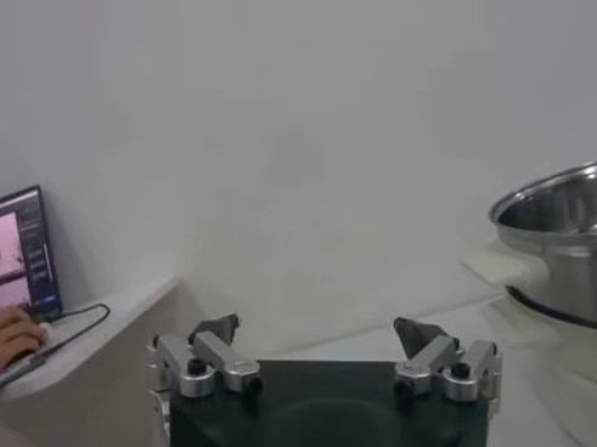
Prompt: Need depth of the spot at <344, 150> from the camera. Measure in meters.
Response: Looks like 0.692 m.

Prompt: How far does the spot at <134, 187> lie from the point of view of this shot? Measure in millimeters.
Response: I'd say 760 mm.

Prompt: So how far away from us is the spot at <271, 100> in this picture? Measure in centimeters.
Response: Depth: 69.6 cm.

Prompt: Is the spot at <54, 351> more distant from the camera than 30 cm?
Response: Yes.

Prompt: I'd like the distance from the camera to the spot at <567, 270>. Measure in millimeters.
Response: Approximately 299 mm.

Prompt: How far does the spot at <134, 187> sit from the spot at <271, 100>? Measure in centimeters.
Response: Around 30.9 cm.

